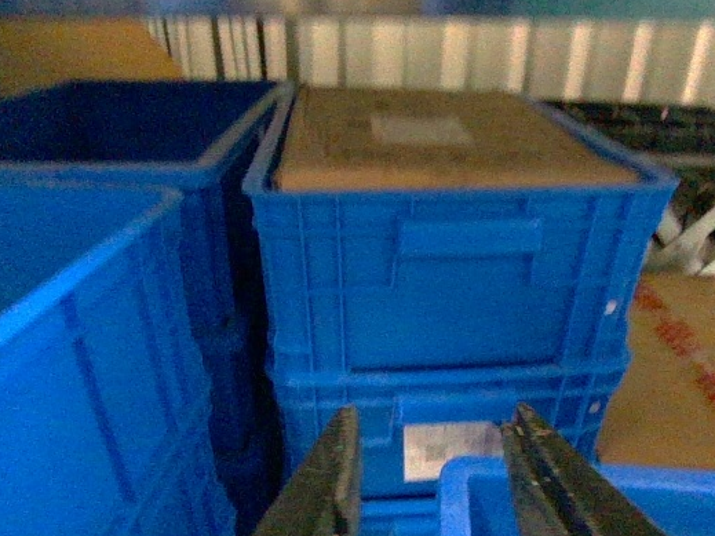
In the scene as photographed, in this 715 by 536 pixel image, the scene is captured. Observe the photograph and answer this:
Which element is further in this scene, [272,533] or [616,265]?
[616,265]

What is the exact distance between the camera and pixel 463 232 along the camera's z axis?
0.404 m

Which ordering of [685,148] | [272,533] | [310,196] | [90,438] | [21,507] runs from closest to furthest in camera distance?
[272,533]
[21,507]
[90,438]
[310,196]
[685,148]

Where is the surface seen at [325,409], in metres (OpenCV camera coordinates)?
(-0.026, 0.121, 0.469)

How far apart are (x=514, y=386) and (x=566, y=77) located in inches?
45.66

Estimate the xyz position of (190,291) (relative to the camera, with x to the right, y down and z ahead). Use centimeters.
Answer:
(-14.0, 2.1, 48.0)

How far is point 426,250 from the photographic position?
0.407 metres

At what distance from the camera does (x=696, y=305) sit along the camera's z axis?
2.712ft

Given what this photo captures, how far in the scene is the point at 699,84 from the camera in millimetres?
1391

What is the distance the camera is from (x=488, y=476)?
0.327m

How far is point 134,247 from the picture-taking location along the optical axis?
33.1cm

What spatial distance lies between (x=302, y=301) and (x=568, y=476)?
367 millimetres

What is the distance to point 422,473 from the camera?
512 mm

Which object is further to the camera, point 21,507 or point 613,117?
point 613,117

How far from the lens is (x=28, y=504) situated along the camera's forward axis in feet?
0.831

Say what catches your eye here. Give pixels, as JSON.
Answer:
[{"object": "big dark-blue crate", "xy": [692, 524]}]

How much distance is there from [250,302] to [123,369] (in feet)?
0.715

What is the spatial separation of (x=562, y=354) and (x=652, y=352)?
0.341 metres
